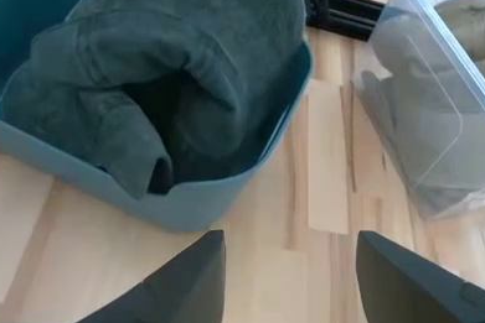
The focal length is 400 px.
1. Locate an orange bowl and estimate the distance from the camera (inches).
This image doesn't seem to have an orange bowl in it.
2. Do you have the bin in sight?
yes
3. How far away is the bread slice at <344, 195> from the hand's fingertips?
I can't find the bread slice in this picture.
